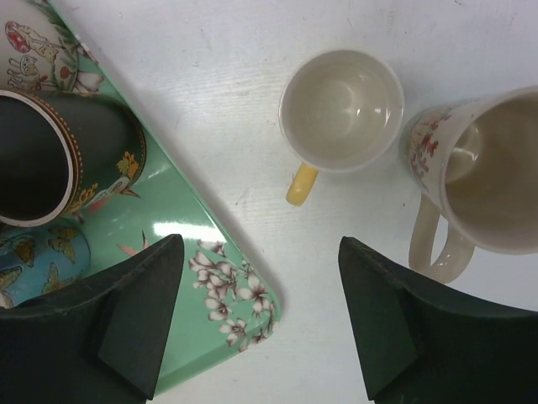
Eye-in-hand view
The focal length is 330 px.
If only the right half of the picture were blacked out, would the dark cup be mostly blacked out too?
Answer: no
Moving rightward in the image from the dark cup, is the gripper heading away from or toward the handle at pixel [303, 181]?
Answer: toward
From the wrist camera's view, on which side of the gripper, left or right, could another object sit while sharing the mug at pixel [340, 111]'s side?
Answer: right
